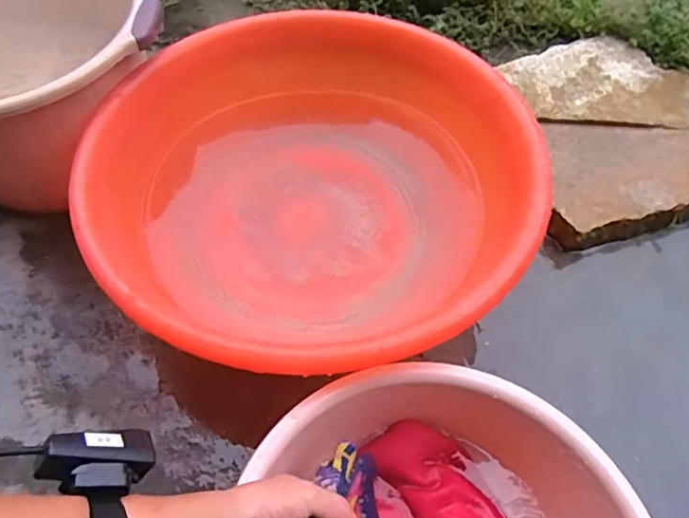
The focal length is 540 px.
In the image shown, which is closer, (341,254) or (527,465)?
(527,465)

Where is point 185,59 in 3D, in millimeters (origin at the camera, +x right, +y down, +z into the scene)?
(-216, -269, 722)

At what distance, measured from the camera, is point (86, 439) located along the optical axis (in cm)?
34.5

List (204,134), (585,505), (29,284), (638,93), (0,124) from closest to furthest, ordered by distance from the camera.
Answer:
(585,505), (0,124), (29,284), (204,134), (638,93)

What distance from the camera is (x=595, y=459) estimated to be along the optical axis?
483 mm

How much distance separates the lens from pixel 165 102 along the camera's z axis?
0.714 metres

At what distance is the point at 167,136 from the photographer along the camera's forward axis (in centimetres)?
73.0

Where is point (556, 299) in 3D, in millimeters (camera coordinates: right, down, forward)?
(276, 53, 732)

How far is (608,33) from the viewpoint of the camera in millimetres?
990

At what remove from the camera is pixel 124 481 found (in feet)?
1.100

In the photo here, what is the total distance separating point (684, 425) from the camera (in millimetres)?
644

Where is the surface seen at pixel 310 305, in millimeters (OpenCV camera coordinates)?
(-43, 57, 669)

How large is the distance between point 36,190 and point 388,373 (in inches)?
21.39

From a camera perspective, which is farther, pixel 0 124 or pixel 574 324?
pixel 574 324

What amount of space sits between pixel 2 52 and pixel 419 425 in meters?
0.855

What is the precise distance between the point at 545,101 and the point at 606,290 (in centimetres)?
30.9

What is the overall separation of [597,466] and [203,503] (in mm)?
332

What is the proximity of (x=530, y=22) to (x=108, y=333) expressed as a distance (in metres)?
0.919

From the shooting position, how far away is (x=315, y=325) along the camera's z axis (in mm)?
655

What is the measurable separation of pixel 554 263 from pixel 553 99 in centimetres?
27.9

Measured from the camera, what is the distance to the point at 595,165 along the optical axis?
0.807m

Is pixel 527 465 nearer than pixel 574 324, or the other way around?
pixel 527 465

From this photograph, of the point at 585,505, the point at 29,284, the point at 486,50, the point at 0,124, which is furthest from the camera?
the point at 486,50
